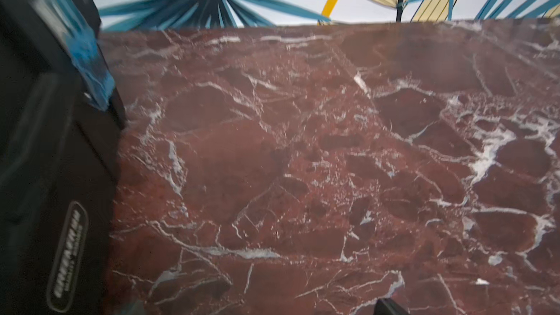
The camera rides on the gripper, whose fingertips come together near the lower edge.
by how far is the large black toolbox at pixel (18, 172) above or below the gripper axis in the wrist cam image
up 4.2cm

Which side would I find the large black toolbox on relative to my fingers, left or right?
left

